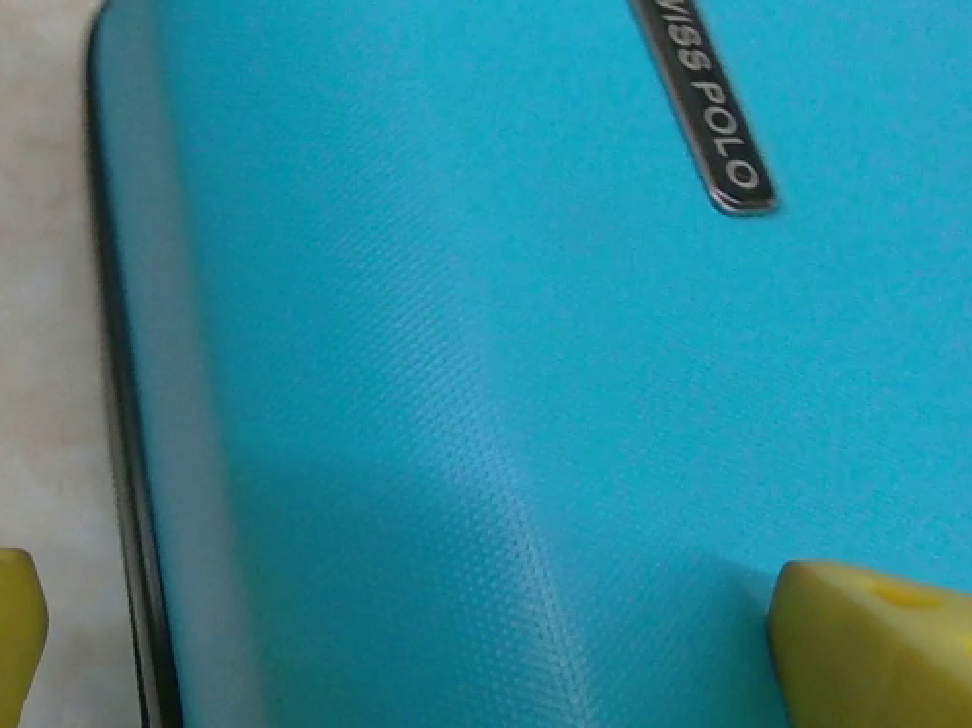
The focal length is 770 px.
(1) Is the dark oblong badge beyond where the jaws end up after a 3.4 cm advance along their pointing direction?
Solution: yep
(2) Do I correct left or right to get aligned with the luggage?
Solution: right
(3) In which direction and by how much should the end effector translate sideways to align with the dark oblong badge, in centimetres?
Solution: right 5.3 cm
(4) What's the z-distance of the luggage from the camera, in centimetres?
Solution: 9.9 cm
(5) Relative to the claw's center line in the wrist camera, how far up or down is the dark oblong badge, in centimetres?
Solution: up 4.9 cm
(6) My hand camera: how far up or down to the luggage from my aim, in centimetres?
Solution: up 1.5 cm
